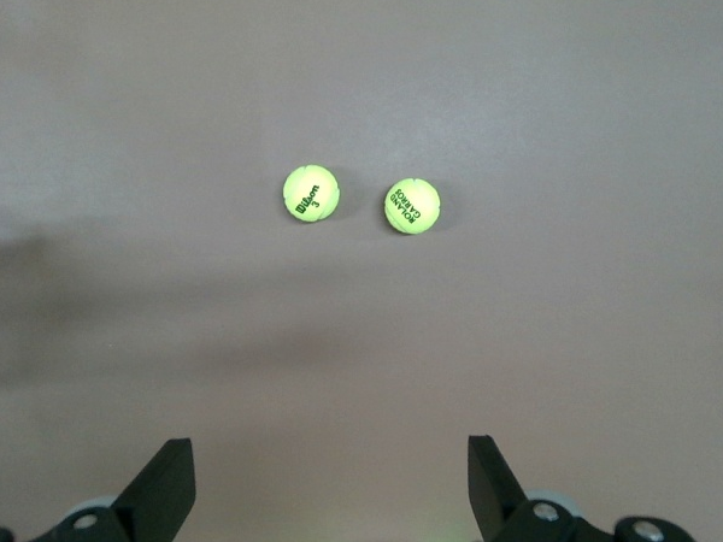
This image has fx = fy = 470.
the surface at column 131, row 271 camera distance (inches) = 24.7
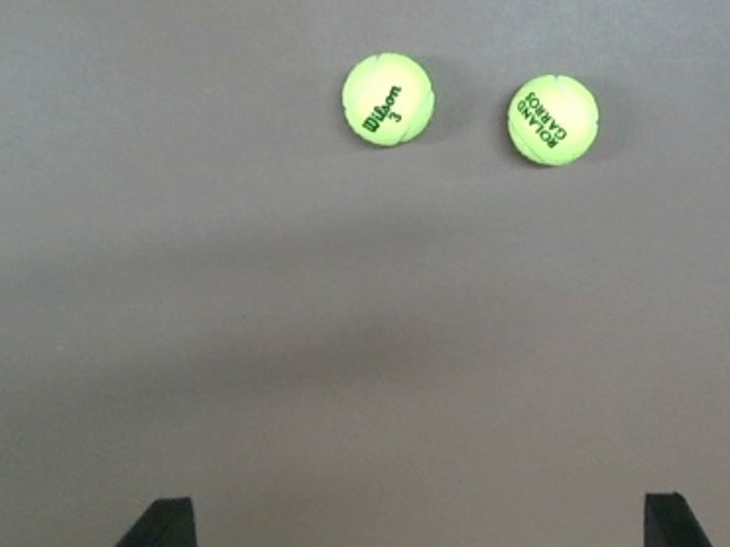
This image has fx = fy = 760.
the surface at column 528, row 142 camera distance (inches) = 21.6
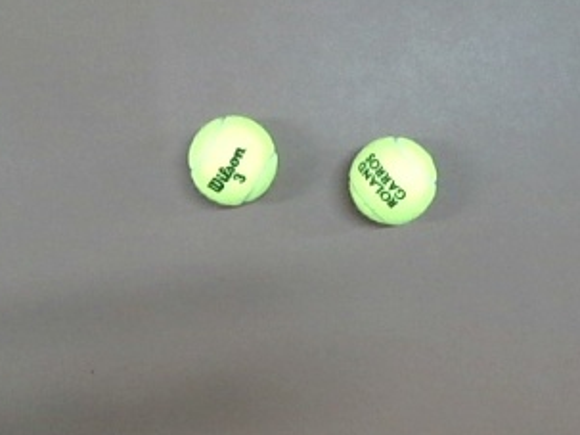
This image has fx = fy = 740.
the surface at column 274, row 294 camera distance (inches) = 24.8
